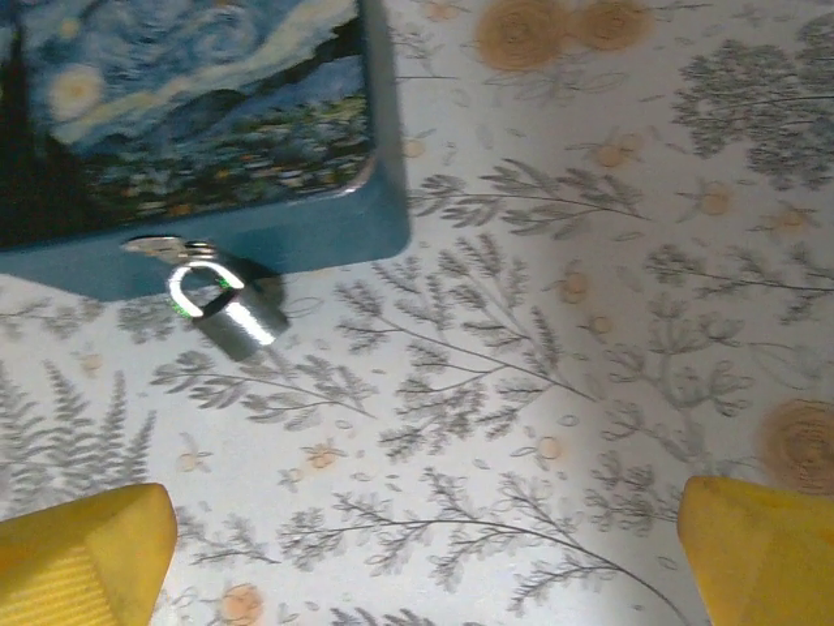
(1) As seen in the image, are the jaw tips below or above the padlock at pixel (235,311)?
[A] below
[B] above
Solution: A
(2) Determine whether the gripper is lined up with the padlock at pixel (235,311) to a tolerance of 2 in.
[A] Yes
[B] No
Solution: B
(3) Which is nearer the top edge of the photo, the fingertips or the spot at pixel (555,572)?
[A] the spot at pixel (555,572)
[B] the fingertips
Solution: B
